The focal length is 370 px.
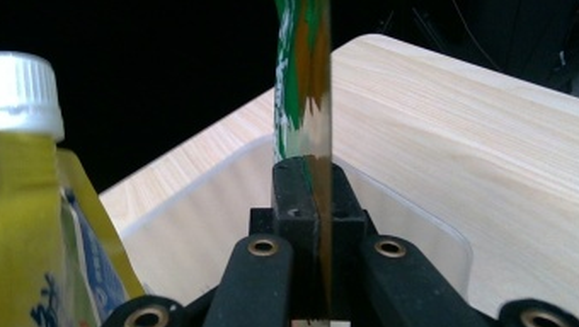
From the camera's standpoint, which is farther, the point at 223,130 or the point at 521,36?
the point at 521,36

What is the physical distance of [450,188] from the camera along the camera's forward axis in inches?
10.90

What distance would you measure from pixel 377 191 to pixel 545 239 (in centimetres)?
13.7

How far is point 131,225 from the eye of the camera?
0.626 ft

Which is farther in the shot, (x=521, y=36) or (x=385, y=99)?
(x=521, y=36)

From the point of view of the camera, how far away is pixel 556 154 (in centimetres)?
27.9

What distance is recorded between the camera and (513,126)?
306 mm

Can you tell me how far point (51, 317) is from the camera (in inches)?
3.35

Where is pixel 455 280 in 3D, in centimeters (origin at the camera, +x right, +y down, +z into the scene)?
(6.9, 4.9, 16.0)

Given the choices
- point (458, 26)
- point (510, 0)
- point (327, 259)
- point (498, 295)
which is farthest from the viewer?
point (458, 26)

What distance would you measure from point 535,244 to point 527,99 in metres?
0.146

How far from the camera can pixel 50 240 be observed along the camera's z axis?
9.0 centimetres

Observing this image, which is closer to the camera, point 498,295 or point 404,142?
point 498,295

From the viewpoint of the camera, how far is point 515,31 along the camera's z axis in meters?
1.123

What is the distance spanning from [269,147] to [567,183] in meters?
0.205

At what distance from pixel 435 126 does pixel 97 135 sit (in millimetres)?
680

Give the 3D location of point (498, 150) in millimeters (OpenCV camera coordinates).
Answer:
(159, -10, 292)

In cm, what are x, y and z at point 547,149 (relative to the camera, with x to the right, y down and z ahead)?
(19.0, -1.1, 28.3)

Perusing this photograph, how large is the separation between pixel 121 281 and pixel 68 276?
0.054m

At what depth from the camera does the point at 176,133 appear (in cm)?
86.2

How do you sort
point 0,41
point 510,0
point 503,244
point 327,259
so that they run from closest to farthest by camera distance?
point 327,259
point 503,244
point 0,41
point 510,0

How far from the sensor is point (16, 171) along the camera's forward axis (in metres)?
0.084

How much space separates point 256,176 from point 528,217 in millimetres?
179
